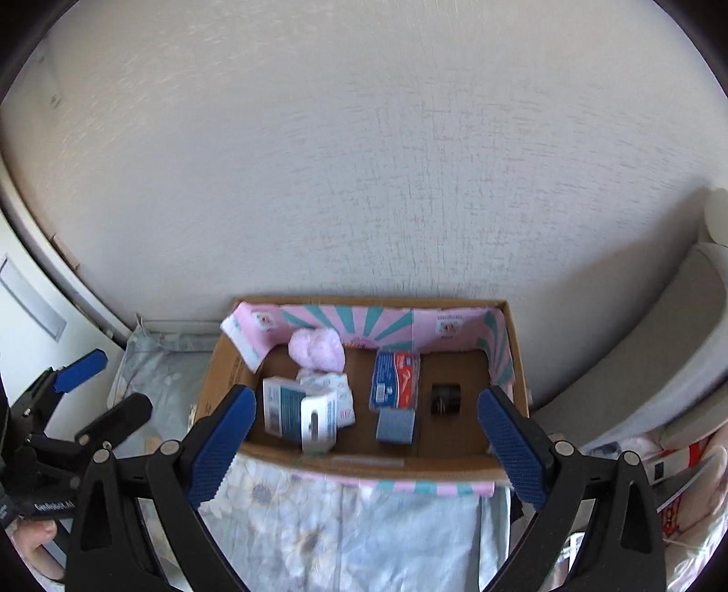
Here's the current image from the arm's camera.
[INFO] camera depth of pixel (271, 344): 14.5 in
